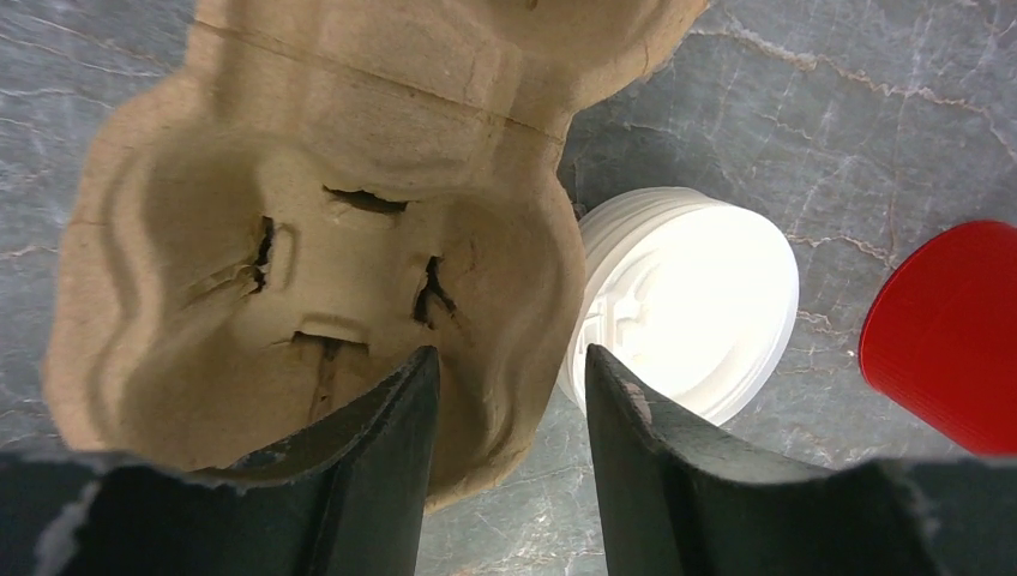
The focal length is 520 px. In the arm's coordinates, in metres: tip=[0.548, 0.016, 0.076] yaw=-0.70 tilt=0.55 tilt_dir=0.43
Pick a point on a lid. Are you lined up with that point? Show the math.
Lid: pixel (937, 359)
Spot straight below the gripper: (510, 354)
Error right in the picture ≈ 0.205 m
Error up in the picture ≈ -0.045 m
Picture right, in the arm's axes = (cos(yaw), sin(yaw)) = (cos(-0.70), sin(-0.70)) = (0.765, -0.644)
Picture up, in the arm's axes = (-sin(yaw), cos(yaw)) = (0.644, 0.765)
Move = error right × picture right + error up × picture up = 0.205 × (0.765, -0.644) + (-0.045) × (0.644, 0.765) = (0.128, -0.166) m
Target = tip + move = (0.548, 0.016) + (0.128, -0.166) = (0.676, -0.150) m
Distance to move = √(0.128² + (-0.166)²) = 0.210 m
Lined up (within 0.02 m)? 0.210 ≥ 0.02, so no
